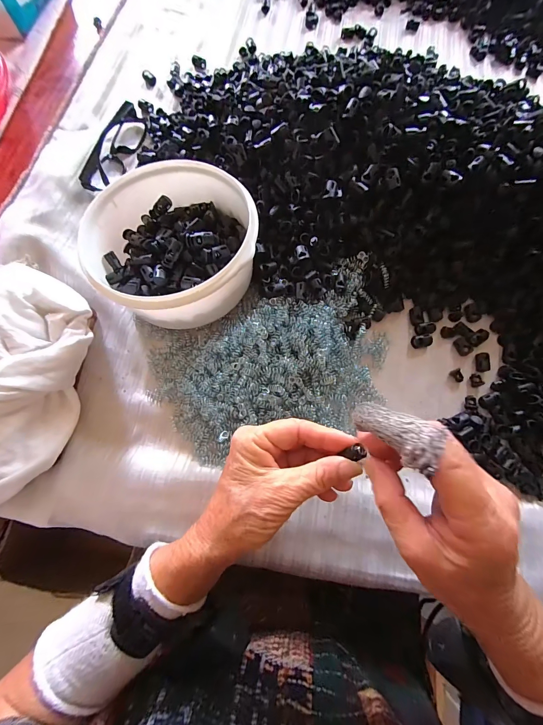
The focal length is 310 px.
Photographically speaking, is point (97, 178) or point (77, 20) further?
point (77, 20)

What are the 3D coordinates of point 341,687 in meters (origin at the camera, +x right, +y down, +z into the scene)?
(0.056, 0.261, 0.246)

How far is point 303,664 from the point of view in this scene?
26.1cm

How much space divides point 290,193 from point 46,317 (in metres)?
0.271

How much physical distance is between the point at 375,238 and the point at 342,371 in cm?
14.4

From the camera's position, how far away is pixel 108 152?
400mm

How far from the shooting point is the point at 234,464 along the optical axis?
0.214 metres

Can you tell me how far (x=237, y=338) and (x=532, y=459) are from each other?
31.2 centimetres

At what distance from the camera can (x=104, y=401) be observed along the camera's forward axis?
31.4cm

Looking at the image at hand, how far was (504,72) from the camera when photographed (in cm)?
46.4

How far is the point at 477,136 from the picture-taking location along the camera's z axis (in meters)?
0.298

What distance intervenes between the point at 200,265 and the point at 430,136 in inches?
10.13

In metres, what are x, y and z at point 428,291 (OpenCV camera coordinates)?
(0.176, -0.080, 0.344)

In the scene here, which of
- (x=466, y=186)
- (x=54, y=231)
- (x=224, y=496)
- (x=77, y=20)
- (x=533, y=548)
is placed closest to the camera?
(x=224, y=496)

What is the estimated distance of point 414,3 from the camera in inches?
19.60

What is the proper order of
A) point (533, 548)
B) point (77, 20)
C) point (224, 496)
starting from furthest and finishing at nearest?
1. point (77, 20)
2. point (533, 548)
3. point (224, 496)

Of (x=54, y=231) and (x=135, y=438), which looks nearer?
(x=135, y=438)

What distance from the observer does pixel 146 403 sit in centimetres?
31.1

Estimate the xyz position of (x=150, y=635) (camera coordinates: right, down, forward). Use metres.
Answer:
(-0.080, 0.180, 0.202)

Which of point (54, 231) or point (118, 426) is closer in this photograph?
point (118, 426)

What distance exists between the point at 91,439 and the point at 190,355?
125 mm

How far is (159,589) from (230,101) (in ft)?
1.527

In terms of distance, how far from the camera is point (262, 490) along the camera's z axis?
8.03 inches
